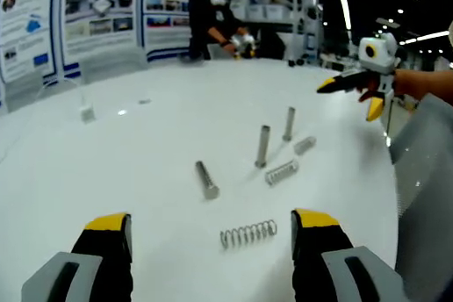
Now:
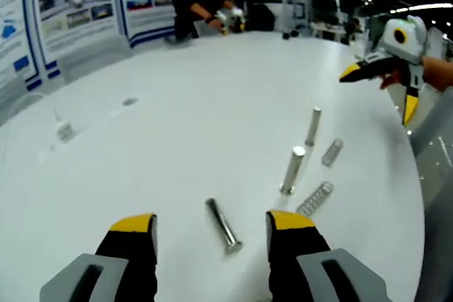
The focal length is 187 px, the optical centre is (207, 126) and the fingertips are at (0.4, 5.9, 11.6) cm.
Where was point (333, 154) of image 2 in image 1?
[305, 146]
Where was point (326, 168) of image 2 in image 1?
[297, 156]
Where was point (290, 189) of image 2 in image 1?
[263, 164]
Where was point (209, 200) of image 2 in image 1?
[198, 161]
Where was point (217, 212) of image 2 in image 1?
[203, 168]
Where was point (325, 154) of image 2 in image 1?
[297, 144]
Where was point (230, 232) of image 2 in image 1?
[211, 179]
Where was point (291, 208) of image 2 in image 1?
[262, 176]
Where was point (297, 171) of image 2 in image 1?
[266, 147]
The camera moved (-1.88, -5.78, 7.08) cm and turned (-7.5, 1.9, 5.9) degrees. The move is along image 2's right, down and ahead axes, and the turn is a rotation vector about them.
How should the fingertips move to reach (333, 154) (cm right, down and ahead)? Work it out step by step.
In image 1: (305, 146)
Lens distortion: too large to triangulate
Estimated depth ≈ 20.6 cm
Right of the camera ≈ 16.8 cm
Down from the camera ≈ 3.6 cm
From the fingertips = (right, down, depth) − fingertips = (16.8, 3.6, 20.6) − (0.4, 5.9, 11.6) = (16.4, -2.3, 9.0) cm
Would the fingertips close on that exact spot? no
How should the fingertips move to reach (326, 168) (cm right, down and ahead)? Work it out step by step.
In image 1: (297, 156)
Lens distortion: too large to triangulate
Estimated depth ≈ 19.9 cm
Right of the camera ≈ 15.2 cm
Down from the camera ≈ 5.3 cm
From the fingertips = (right, down, depth) − fingertips = (15.2, 5.3, 19.9) − (0.4, 5.9, 11.6) = (14.8, -0.6, 8.3) cm
Would the fingertips close on that exact spot? no
